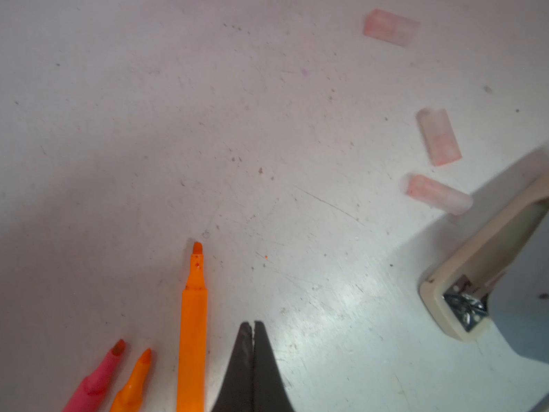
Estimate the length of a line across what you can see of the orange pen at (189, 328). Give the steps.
Physical size ≈ 1.4 cm
Edge pixels: (180, 328), (206, 329)
Size in the image = √((206 - 180)² + (329 - 328)²) = 26 px
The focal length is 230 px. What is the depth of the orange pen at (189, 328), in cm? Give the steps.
Distance = focal length · physical size / size in the image = 230 · 1.4 / 26 = 12.4 cm
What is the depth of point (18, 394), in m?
0.132
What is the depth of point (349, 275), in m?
0.157
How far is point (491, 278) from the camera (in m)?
0.144
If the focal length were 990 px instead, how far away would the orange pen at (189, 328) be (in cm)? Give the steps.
Distance = focal length · physical size / size in the image = 990 · 1.4 / 26 = 53.3 cm
